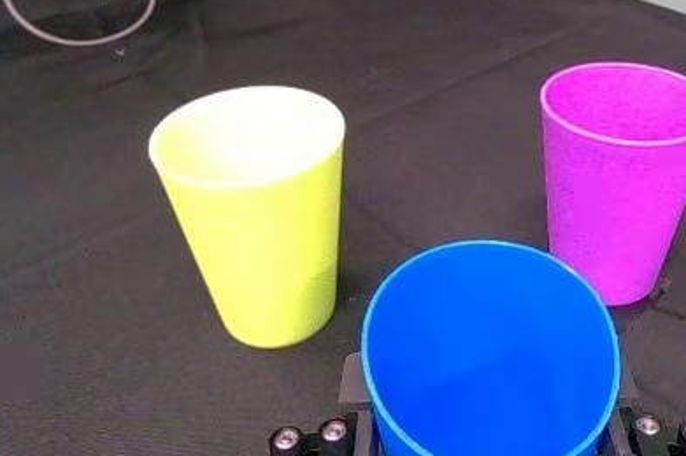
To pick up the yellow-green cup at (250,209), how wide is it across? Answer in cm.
From the image, the width of the yellow-green cup at (250,209) is estimated at 5.4 centimeters.
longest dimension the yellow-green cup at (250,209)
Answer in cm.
The longest visible dimension of the yellow-green cup at (250,209) is 9.4 centimeters.
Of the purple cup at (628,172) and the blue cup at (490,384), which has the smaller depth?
Of the blue cup at (490,384) and the purple cup at (628,172), the one nearer the lens is the blue cup.
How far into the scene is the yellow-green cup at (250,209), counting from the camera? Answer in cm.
From where the picture was taken, the yellow-green cup at (250,209) is about 20.9 centimeters away.
